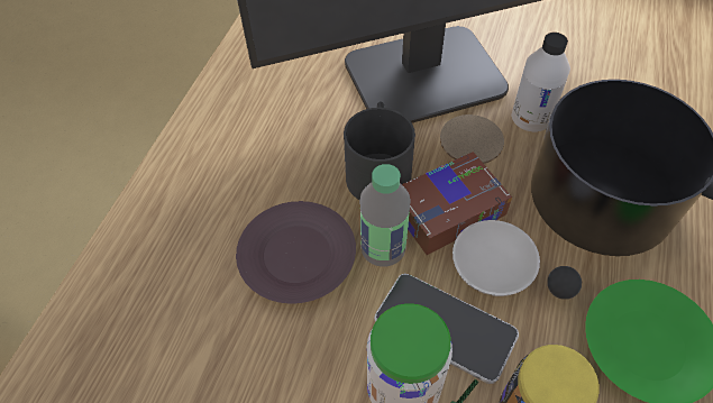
**Question:** Along the viewing direction, how far away is the mug @ [377, 143]?
**Answer:** 0.83 metres.

**Question:** Depth to the ball @ [564, 282], please.
**Answer:** 0.69 metres.

**Question:** Estimate the real-world distance between the ball @ [564, 282] and the mug @ [377, 143].
**Answer:** 0.31 metres.

**Question:** Estimate depth: the bottle @ [384, 217].
**Answer:** 0.66 metres.

**Question:** Give the depth of the surface at [392, 363] relative to the camera.
**Answer:** 0.54 metres.

**Question:** Please tell me the depth of the surface at [310, 249] as seen from the camera.
**Answer:** 0.76 metres.

**Question:** which of the plate @ [295, 252] and the surface at [696, 384] does the camera see from farther away
**Answer:** The plate @ [295, 252].

**Question:** What's the distance from my viewpoint to the surface at [366, 395]?
**Answer:** 0.66 metres.

